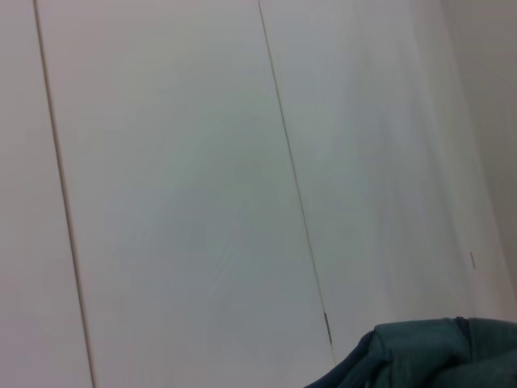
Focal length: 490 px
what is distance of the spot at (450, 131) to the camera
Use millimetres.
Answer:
1271
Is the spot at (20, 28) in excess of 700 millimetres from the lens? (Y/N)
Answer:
N
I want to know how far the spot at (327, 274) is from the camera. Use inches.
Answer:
27.6
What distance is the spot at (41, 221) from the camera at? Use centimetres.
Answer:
39.0
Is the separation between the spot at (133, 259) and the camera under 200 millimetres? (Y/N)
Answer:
N
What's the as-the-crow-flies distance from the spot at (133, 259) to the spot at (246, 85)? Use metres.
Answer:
0.295
